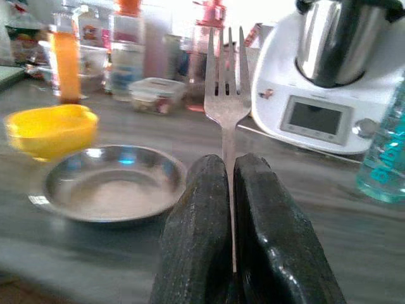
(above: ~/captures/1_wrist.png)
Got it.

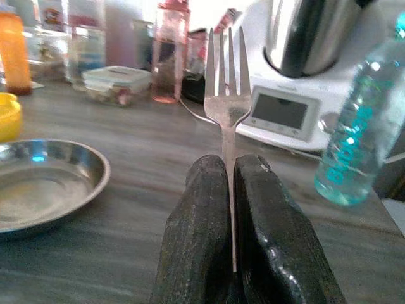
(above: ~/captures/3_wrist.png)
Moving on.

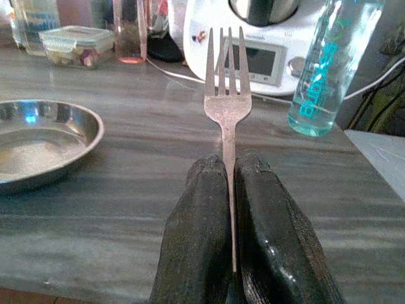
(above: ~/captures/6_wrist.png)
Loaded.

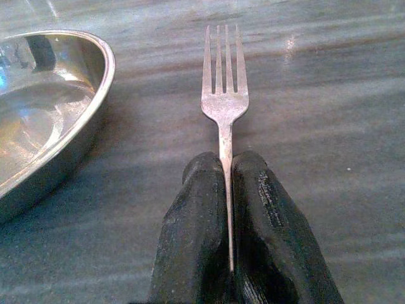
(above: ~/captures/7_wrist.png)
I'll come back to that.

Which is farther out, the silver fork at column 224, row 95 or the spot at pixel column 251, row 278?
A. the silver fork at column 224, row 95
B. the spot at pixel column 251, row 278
A
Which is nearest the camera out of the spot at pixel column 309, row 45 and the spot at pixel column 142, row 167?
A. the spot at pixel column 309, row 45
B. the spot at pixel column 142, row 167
B
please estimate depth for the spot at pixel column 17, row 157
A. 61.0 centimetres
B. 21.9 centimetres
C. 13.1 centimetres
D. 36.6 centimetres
C
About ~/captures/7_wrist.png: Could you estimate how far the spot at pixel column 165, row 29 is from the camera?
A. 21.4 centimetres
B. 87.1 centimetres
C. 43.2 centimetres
A
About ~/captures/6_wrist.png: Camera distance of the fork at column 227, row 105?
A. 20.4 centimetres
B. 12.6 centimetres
B
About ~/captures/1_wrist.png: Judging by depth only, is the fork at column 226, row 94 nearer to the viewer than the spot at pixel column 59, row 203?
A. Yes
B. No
A
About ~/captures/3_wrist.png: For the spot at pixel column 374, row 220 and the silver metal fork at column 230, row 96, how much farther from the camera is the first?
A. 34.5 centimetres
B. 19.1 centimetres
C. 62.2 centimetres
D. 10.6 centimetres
B
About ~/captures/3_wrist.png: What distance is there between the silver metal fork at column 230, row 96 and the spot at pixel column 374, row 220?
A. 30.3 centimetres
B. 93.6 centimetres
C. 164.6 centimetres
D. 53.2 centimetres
A
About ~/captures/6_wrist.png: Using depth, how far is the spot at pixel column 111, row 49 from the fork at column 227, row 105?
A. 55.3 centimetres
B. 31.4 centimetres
A
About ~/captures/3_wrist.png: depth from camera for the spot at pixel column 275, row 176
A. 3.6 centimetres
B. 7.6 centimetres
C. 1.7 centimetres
B
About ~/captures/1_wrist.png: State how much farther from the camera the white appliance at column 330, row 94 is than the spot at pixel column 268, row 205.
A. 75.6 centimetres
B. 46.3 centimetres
B
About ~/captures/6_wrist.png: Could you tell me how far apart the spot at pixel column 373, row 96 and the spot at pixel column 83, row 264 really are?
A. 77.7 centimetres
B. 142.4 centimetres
A
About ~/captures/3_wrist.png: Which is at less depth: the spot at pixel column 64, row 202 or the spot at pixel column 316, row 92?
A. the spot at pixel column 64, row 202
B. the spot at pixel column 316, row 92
A
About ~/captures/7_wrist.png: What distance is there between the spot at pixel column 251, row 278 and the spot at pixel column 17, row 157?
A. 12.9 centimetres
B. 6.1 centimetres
A
